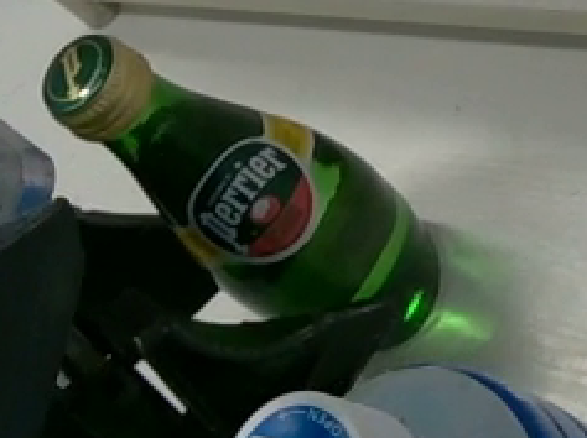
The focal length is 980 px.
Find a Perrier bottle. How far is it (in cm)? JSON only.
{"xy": [295, 223], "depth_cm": 31.4}
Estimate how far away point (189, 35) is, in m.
0.531
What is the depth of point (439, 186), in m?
0.417
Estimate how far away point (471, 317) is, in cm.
38.4
